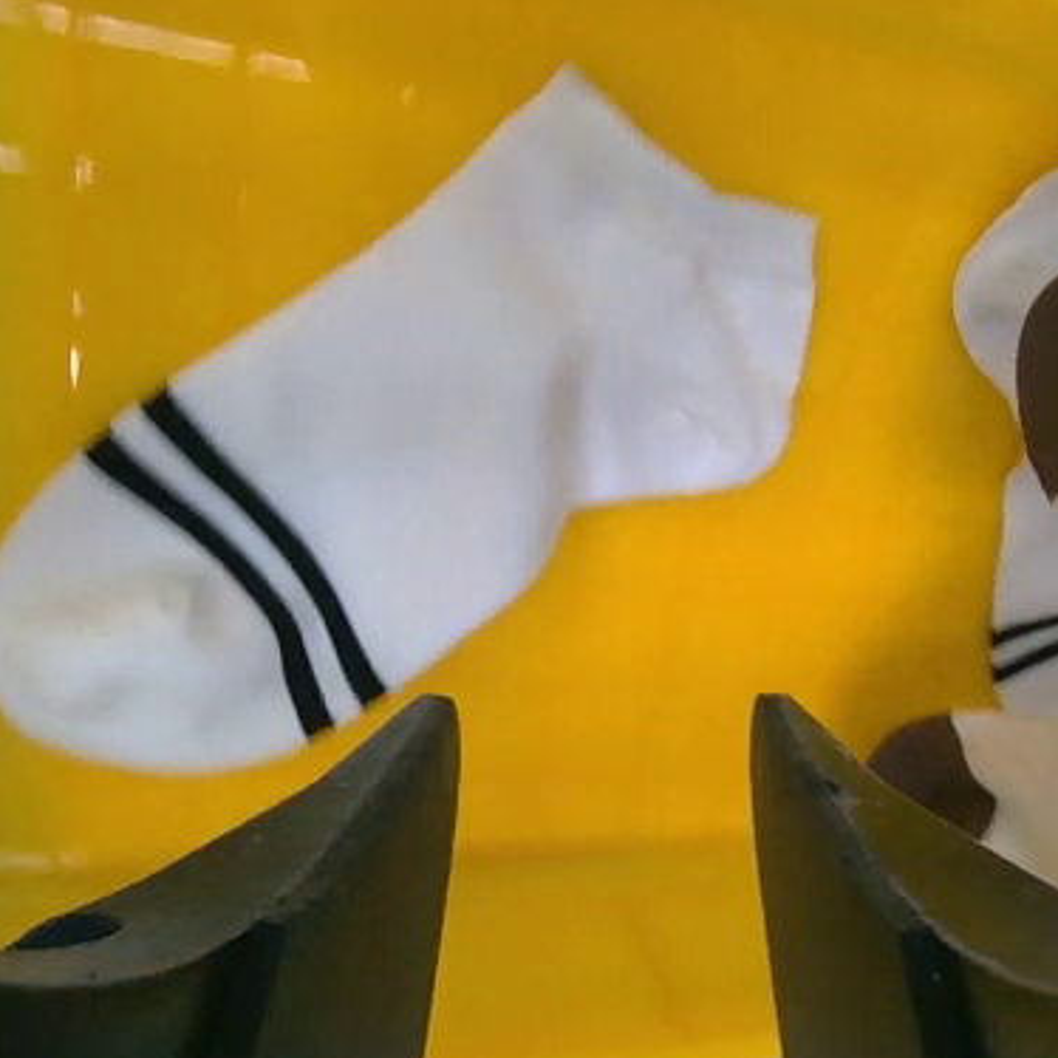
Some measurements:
To get the yellow tray @ (x=858, y=106) to the horizontal middle of the wrist-camera image, which way does it need to be moved sideways? Return JSON.
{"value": "left"}

To reach the yellow tray @ (x=858, y=106), which vertical direction in the picture must the white sock travel? Return JSON.
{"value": "up"}

To put the white sock where the yellow tray @ (x=858, y=106) is, should it go right or left in the photo? Return JSON.
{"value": "right"}

